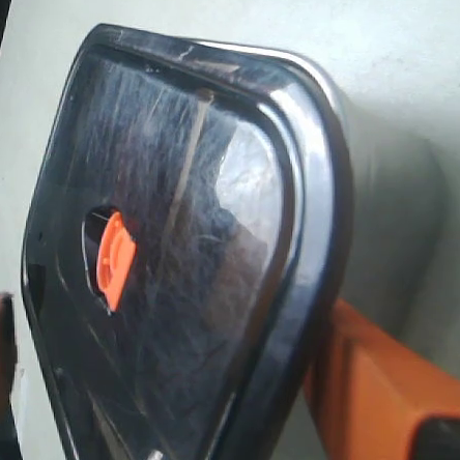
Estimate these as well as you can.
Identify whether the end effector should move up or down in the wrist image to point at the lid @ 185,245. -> Up.
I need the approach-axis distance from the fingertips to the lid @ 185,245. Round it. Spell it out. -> One centimetre.
